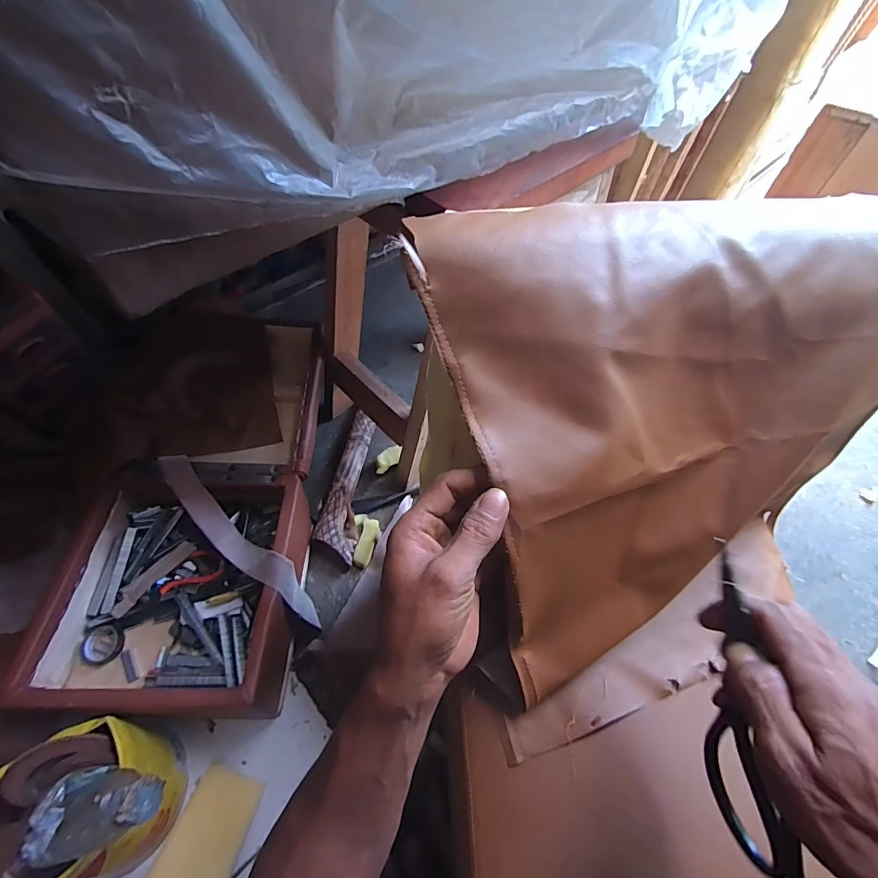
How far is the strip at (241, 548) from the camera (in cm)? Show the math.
Edges: (157, 460), (319, 620)
Actual span ~ 32.8 cm
Apparent span = sqrt((319 - 157)**2 + (620 - 460)**2) = 228 px
Focal length ~ 440 px
Distance from the camera = focal length * actual span / apparent span = 440 * 32.8 / 228 = 63.3 cm
